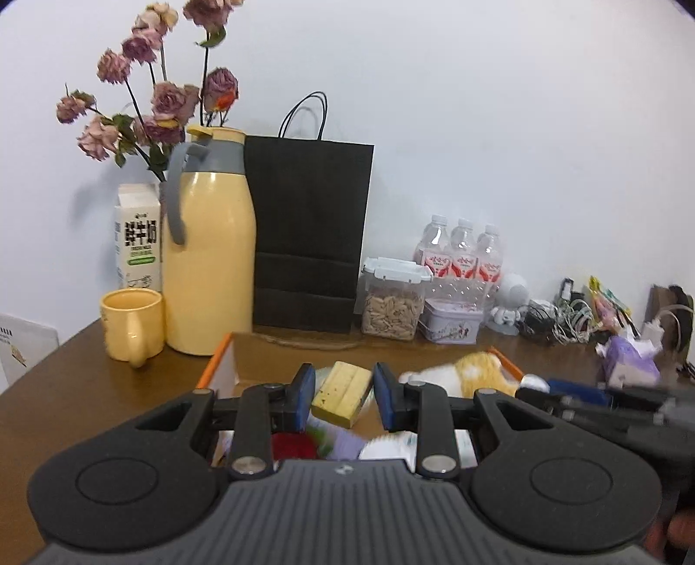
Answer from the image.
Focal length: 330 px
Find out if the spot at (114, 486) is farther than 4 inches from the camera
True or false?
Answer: false
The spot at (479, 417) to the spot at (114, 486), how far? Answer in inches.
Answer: around 3.8 inches
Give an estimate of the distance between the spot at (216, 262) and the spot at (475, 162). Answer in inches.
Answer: around 21.5 inches
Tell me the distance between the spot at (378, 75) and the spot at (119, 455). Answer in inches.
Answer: around 27.4 inches
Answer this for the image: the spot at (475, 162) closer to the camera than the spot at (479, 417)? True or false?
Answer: false
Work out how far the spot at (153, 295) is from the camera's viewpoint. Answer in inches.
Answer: around 16.1 inches
